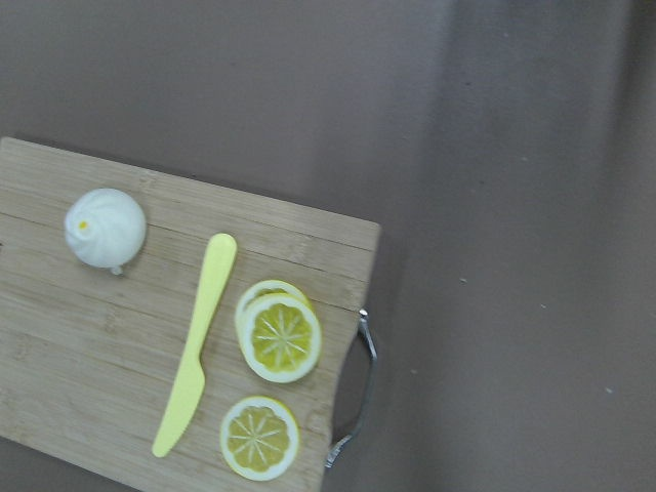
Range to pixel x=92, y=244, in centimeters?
34.3 cm, roughly.
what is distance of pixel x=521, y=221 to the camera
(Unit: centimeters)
The depth is 33.5 cm.
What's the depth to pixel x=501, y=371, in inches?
Its depth is about 13.1 in.
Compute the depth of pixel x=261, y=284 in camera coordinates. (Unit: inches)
It's roughly 13.6 in from the lens.
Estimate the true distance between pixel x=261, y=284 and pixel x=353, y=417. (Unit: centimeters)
~11.9 cm
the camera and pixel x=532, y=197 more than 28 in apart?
no
